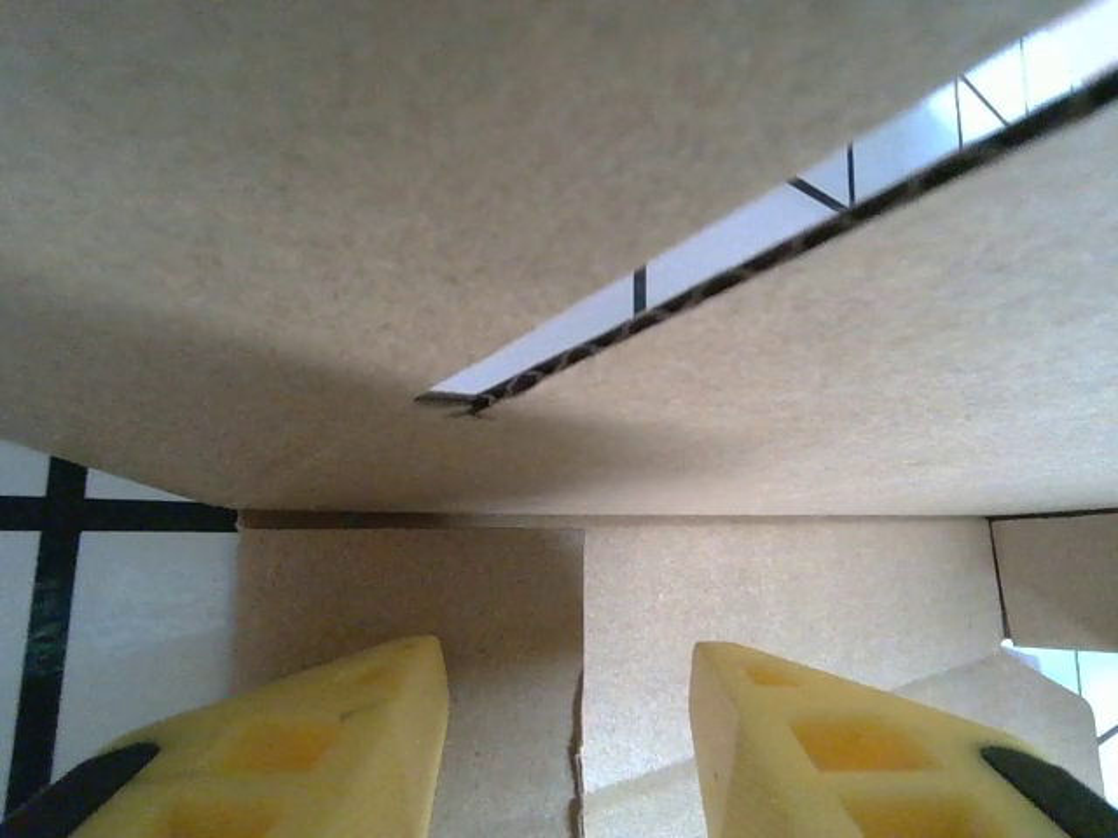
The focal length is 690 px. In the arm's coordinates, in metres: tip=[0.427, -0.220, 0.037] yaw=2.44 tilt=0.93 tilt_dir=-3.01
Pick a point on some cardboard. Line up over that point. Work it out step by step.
Cardboard: at (1050, 601)
Spot straight below the gripper: (459, 652)
Offset right in the image ≈ 0.235 m
Offset up in the image ≈ -0.004 m
Image right, in the arm's axes = (cos(yaw), sin(yaw)) = (cos(2.44), sin(2.44)) = (-0.764, 0.645)
Image up, in the arm's axes = (-sin(yaw), cos(yaw)) = (-0.645, -0.764)
Move = offset right * image right + offset up * image up = 0.235 * (-0.764, 0.645) + (-0.004) * (-0.645, -0.764) = (-0.177, 0.155) m
Goal = tip + move = (0.427, -0.220) + (-0.177, 0.155) = (0.250, -0.065) m
Length of the move = sqrt((-0.177)^2 + 0.155^2) = 0.235 m
Lined up before moving (within 0.02 m)? 0.235 >= 0.02, so no
